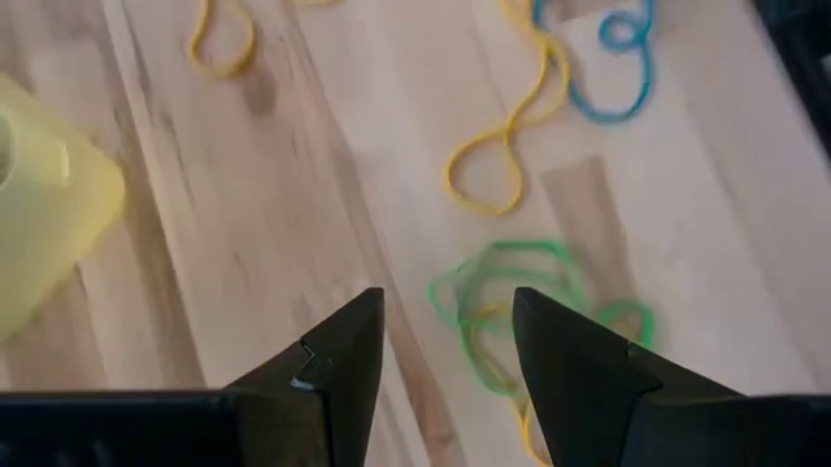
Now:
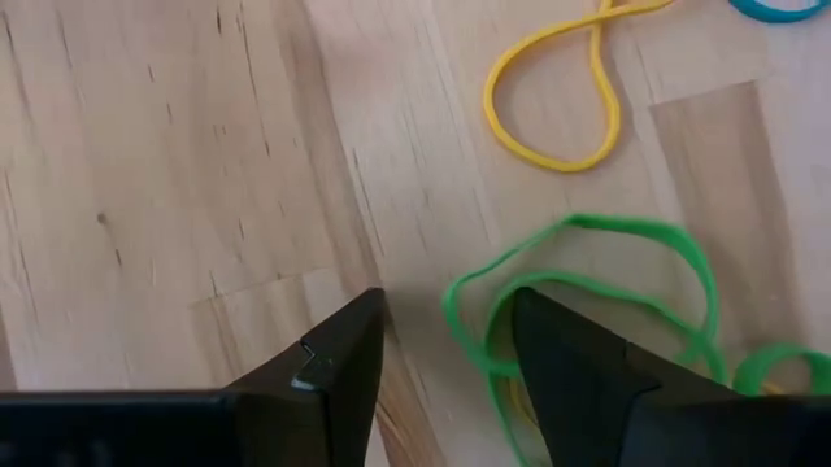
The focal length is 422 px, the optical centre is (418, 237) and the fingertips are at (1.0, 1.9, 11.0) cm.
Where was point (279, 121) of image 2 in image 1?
[331, 197]
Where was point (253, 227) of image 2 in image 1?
[320, 256]
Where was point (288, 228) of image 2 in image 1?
[340, 255]
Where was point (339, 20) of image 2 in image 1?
[363, 144]
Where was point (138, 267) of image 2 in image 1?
[257, 284]
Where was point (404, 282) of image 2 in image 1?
[405, 282]
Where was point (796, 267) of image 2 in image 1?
[629, 260]
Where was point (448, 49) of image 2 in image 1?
[423, 151]
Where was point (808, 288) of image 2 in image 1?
[637, 273]
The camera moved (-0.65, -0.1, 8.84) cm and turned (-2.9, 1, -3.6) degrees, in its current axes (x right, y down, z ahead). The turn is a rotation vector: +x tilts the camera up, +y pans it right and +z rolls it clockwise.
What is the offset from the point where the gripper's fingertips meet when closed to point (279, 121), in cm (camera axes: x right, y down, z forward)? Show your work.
Same point in image 1: (331, 197)
Lens distortion: small
Without the rotation = (331, 197) rotated by (2.9, -1, 3.6) degrees = (326, 169)
Shift in y = 169 - 121 = 48 px
Pixels from centre = 169 - 237 = -68 px
Depth = (focal length · move down - pixels from centre · move ahead) / shift = (422 · (-0.1) - (-68) · 8.84) / 48 = (-42.2 - (-601.12)) / 48 = 558.92 / 48 = 11.6 cm
Right of the camera = (x - centre x) · depth / focal length = (279 - 418) · 11.6 / 422 = -3.8 cm
Down from the camera = (y - centre y) · depth / focal length = (121 - 237) · 11.6 / 422 = -3.2 cm
From the fingertips = (right, down, depth) - fingertips = (-3.8, -3.2, 11.6) - (1.0, 1.9, 11.0) = (-4.8, -5.1, 0.6) cm
Between the fingers? no
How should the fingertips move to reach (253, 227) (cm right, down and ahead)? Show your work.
Same point in image 1: (320, 256)
Lens distortion: small
Without the rotation = (320, 256) rotated by (2.9, -1, 3.6) degrees = (312, 228)
Shift in x = 312 - 253 = 59 px
Pixels from centre = 312 - 418 = -106 px
Depth = (focal length · move right - pixels from centre · move ahead) / shift = (422 · (-0.65) - (-106) · 8.84) / 59 = (-274.3 - (-937.04)) / 59 = 662.74 / 59 = 11.2 cm
Right of the camera = (x - centre x) · depth / focal length = (253 - 418) · 11.2 / 422 = -4.4 cm
Down from the camera = (y - centre y) · depth / focal length = (227 - 237) · 11.2 / 422 = -0.3 cm
From the fingertips = (right, down, depth) - fingertips = (-4.4, -0.3, 11.2) - (1.0, 1.9, 11.0) = (-5.4, -2.2, 0.2) cm
Between the fingers? no
